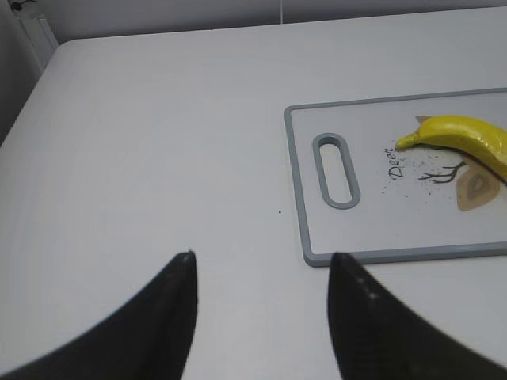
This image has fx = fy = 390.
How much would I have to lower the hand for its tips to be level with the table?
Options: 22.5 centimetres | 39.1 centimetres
22.5 centimetres
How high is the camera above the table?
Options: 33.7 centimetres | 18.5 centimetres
33.7 centimetres
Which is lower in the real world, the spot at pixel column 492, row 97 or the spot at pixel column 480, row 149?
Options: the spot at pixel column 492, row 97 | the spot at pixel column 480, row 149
the spot at pixel column 492, row 97
